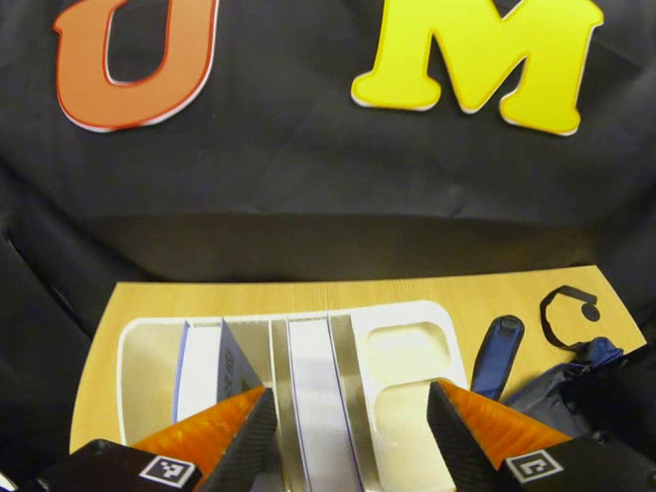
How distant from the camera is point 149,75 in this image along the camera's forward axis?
0.278m

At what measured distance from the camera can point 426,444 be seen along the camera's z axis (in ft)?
0.714

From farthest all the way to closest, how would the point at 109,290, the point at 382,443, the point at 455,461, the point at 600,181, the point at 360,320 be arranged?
the point at 109,290, the point at 600,181, the point at 360,320, the point at 382,443, the point at 455,461

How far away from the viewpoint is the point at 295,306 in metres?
0.517

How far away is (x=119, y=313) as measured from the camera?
0.472 metres

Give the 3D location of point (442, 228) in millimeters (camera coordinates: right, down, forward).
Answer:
(179, -33, 470)

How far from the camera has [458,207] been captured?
0.438m

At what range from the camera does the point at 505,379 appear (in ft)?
1.252

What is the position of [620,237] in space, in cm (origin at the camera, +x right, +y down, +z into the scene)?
(65.0, -3.2, 47.8)

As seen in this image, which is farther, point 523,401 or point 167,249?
point 167,249

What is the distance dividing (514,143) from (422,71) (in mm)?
173

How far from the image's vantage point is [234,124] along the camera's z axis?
34.1 centimetres

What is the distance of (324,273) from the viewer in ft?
1.801

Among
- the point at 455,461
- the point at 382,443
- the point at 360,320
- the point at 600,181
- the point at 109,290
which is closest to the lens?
the point at 455,461

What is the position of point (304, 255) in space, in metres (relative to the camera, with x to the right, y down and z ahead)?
(-0.038, 0.018, 0.509)

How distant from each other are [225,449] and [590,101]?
549 mm

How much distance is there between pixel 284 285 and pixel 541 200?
1.542 ft

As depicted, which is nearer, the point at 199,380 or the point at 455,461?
the point at 455,461

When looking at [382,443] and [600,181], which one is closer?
[382,443]

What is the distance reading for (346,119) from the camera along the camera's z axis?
346 millimetres

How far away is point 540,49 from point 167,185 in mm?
530

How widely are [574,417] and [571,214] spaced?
0.388m

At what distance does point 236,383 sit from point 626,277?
0.913 m
